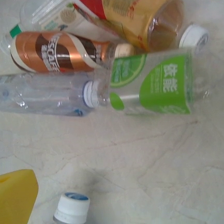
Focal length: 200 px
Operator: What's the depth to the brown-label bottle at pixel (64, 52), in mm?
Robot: 246mm
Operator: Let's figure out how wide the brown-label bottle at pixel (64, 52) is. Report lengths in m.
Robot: 0.045m
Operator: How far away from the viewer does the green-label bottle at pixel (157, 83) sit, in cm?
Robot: 18.0cm
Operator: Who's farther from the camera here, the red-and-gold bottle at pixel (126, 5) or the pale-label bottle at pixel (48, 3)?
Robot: the pale-label bottle
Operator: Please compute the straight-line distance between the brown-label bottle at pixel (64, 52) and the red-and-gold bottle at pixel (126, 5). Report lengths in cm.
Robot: 9.3cm
